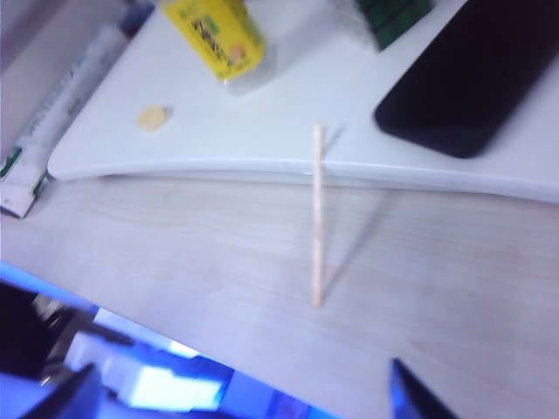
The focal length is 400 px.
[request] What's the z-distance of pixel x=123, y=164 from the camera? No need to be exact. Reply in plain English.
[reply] Measured from the camera, pixel x=123, y=164 is 46 centimeters away.
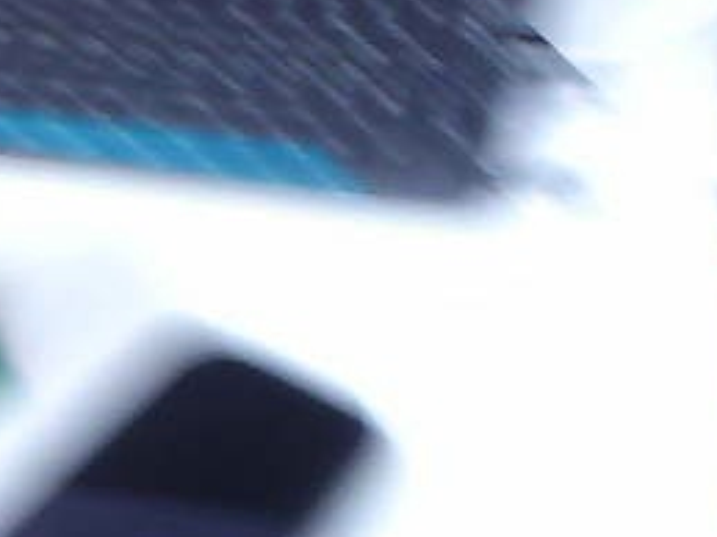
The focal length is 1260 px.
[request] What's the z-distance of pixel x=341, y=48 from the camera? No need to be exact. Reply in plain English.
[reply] Measured from the camera, pixel x=341, y=48 is 44 centimeters away.
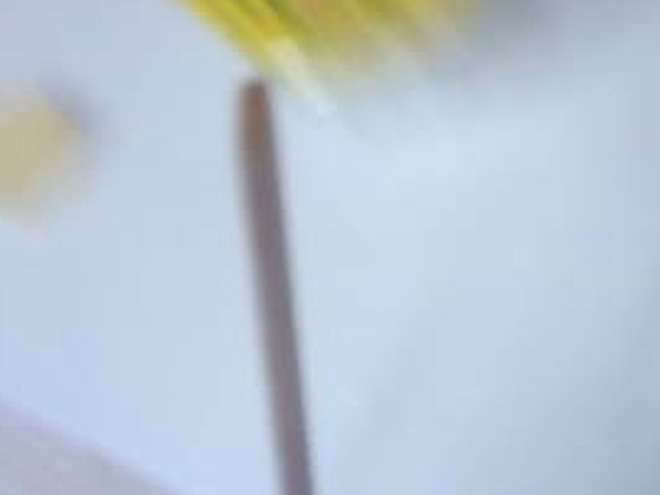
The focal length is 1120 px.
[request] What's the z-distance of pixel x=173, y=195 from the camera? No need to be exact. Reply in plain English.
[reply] Measured from the camera, pixel x=173, y=195 is 28 centimeters away.
